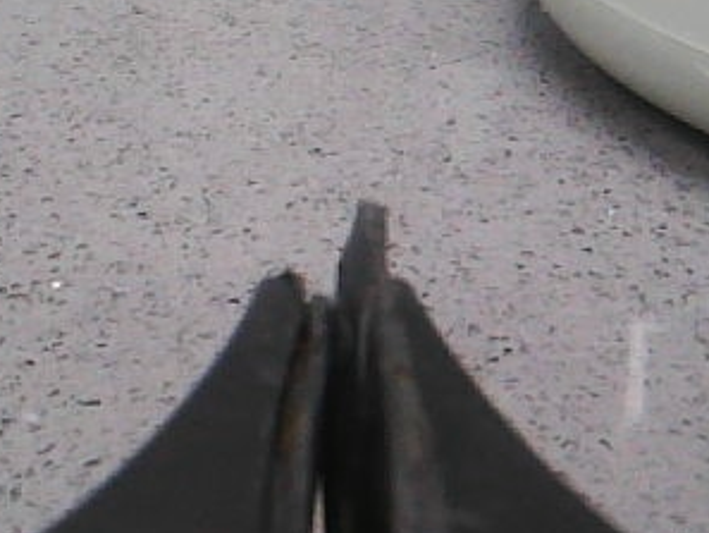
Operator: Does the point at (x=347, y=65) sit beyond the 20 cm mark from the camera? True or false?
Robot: true
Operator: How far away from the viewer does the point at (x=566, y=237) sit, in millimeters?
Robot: 272 mm
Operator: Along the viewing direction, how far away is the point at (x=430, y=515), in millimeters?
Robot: 77 mm
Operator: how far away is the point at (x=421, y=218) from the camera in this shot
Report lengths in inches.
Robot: 10.8 in
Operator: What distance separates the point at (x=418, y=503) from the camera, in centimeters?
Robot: 8.0 cm
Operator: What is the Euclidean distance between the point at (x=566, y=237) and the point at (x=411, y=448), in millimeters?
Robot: 191 mm
